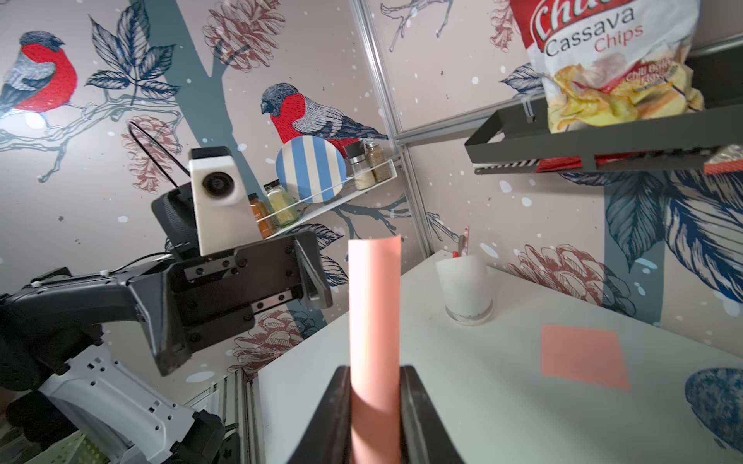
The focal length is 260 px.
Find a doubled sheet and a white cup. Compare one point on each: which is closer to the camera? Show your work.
Doubled sheet: at (374, 305), depth ~ 8.7 cm
White cup: at (466, 289), depth ~ 58.3 cm
Depths: 8.7 < 58.3
Closer to the camera: doubled sheet
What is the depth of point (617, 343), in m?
0.47
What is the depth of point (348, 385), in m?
0.08
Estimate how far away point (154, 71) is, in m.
0.61
